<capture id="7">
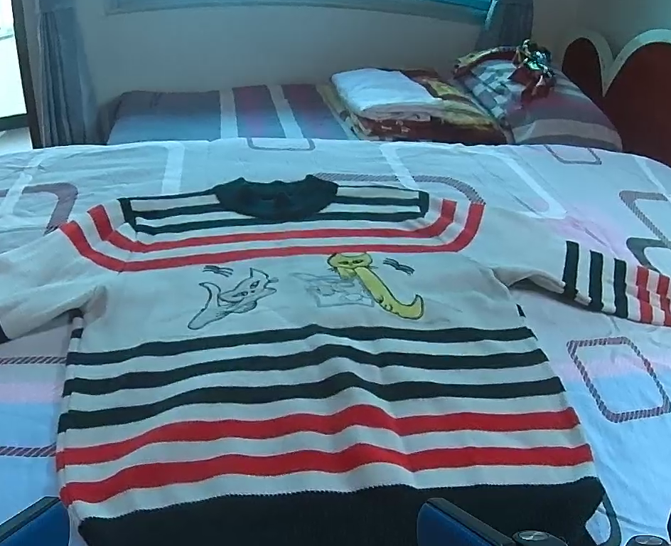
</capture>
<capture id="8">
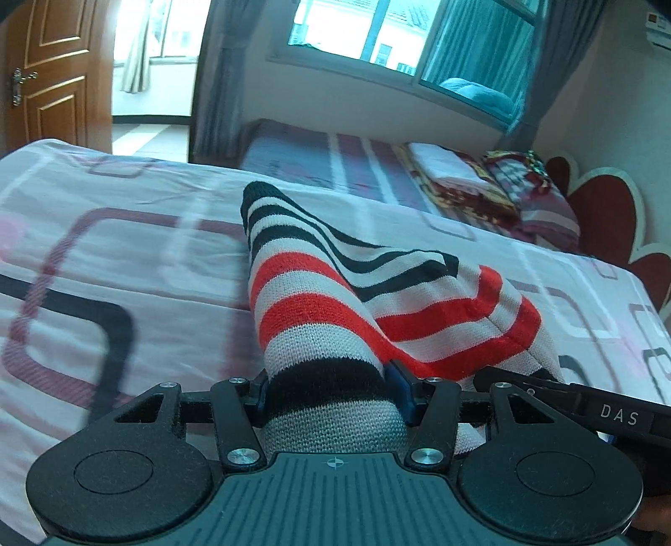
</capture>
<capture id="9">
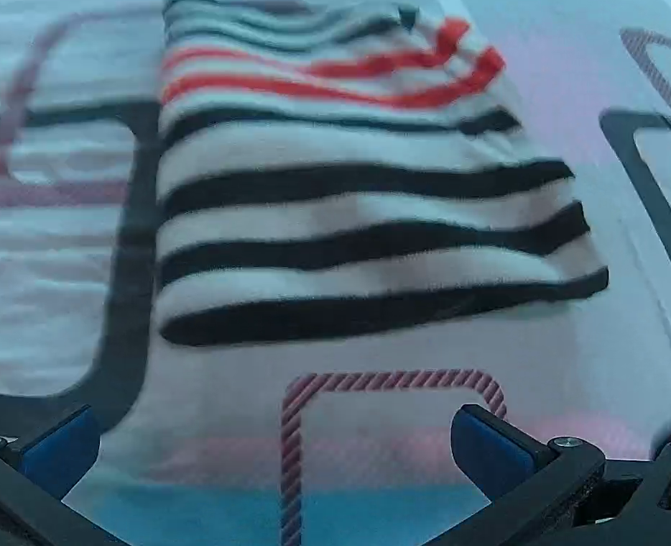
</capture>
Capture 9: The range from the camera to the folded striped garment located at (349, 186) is 24.7 centimetres.
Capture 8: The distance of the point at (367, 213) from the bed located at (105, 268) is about 36.3 centimetres.
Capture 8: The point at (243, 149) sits 152.6 centimetres from the camera.
